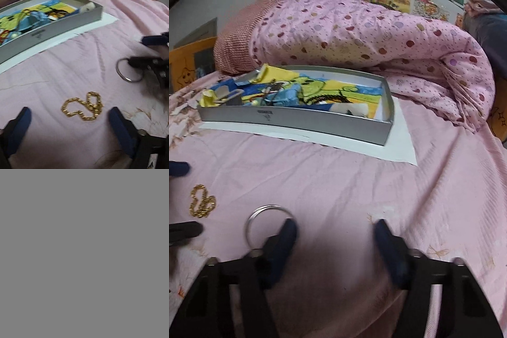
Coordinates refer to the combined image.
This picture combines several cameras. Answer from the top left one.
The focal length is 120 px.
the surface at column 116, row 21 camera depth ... 239 millimeters
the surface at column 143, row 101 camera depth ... 127 millimeters
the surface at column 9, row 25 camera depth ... 227 millimeters
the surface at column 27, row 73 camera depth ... 144 millimeters
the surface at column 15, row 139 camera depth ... 68 millimeters
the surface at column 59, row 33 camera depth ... 196 millimeters
